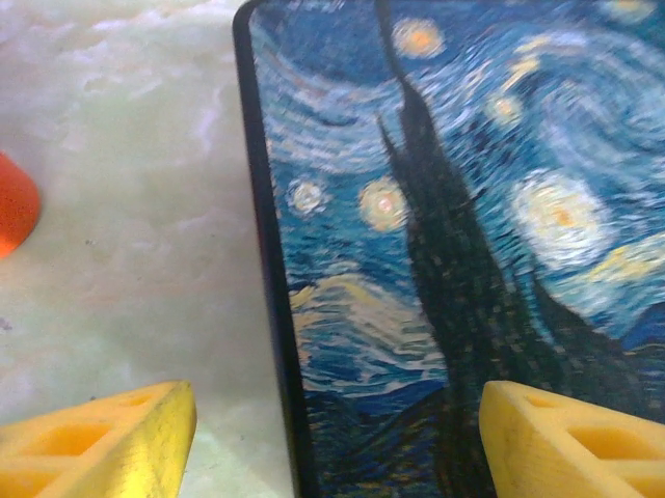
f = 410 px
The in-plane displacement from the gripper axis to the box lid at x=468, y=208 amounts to 3.7 cm to the right and 2.6 cm up.
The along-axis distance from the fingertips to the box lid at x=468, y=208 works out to 3.9 cm.
